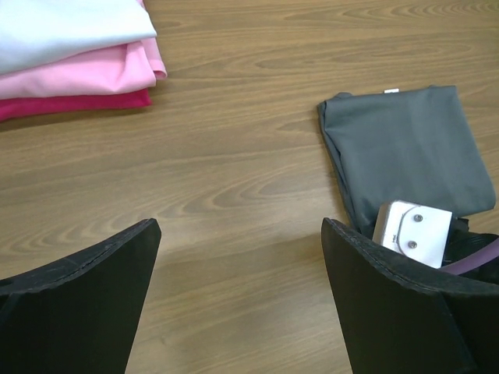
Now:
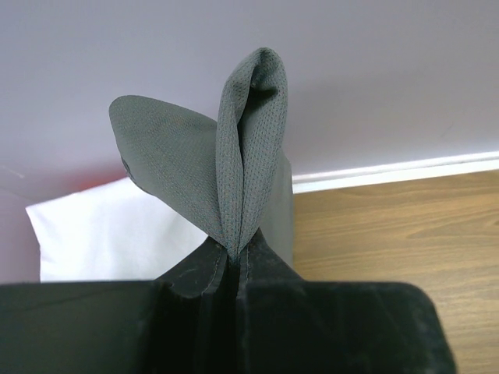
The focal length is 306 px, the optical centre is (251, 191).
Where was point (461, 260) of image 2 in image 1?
[321, 36]
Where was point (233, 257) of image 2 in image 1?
on the gripper
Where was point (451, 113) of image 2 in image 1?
out of view
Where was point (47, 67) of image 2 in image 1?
out of view
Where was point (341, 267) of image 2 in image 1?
[234, 38]
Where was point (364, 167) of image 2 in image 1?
out of view
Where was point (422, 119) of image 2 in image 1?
out of view
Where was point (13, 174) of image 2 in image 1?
out of view
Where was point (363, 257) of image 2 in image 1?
[251, 31]
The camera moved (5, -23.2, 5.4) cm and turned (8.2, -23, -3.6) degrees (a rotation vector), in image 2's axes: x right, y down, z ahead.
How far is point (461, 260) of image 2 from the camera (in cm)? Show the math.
Same point in image 1: (321, 36)
Lens distortion: small
Without the rotation = (321, 36) rotated by (-8.2, 23, 3.6) degrees = (472, 73)
Shift in y = 73 − 260 = -187 px
Pixels from centre = 73 − 191 = -118 px
Depth = (focal length × move down − pixels from centre × move ahead) / shift = (306 × (-23.2) − (-118) × 5.4) / (-187) = (-7099.2 − (-637.2)) / (-187) = -6462 / (-187) = 34.6 cm
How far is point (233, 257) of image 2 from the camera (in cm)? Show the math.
Same point in image 1: it moves with the camera, so can't triangulate
Depth ≈ 9.9 cm
